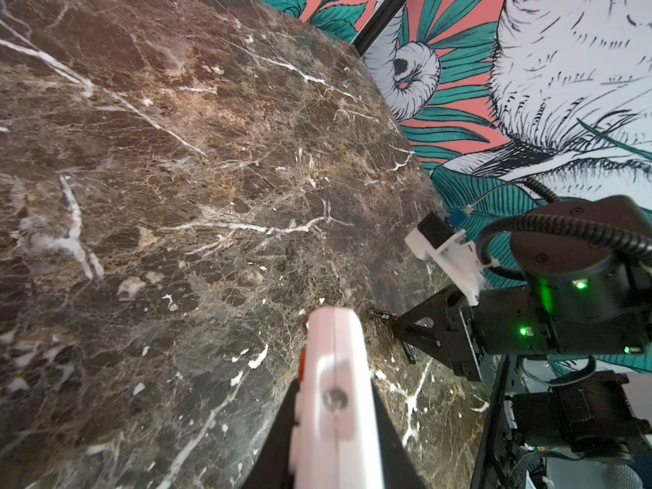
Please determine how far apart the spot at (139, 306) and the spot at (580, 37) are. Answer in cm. about 76.1cm
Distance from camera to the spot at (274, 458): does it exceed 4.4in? no
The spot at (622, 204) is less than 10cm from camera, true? no
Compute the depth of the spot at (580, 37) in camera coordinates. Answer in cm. about 47.8cm
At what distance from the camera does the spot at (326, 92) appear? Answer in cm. about 47.2cm
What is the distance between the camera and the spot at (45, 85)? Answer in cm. about 19.8cm
